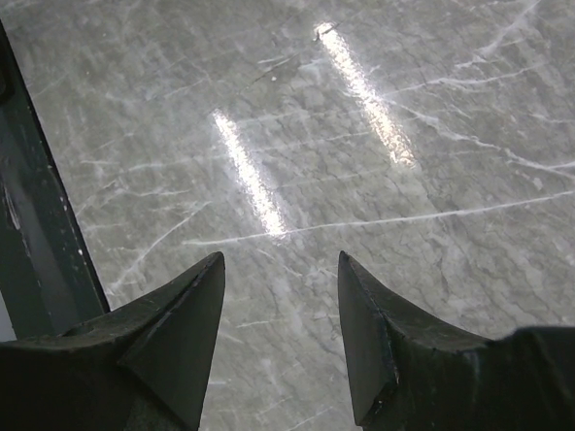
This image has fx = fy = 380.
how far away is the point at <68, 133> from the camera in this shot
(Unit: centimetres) 41.7
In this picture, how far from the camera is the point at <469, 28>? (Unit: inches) 11.7
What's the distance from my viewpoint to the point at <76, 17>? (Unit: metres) 0.426
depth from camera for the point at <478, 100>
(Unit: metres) 0.292
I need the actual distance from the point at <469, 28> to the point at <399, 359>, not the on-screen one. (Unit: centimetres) 31.7
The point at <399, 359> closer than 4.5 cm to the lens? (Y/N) N
